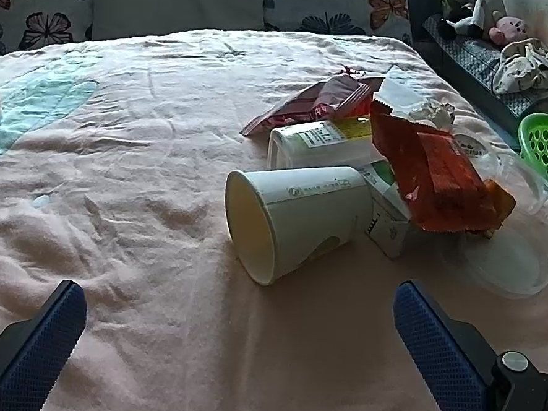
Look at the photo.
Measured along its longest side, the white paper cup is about 9.7 cm.
